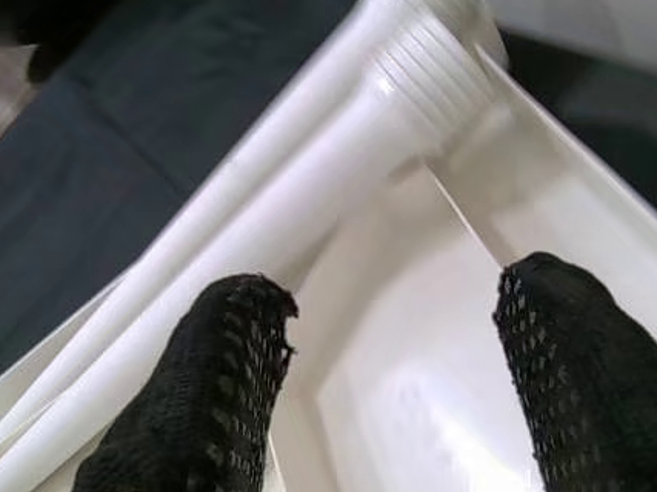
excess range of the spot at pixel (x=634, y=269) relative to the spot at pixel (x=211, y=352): 14 centimeters.
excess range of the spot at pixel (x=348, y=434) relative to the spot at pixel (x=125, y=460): 20 centimeters.
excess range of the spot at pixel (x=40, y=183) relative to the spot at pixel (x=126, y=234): 14 centimeters.
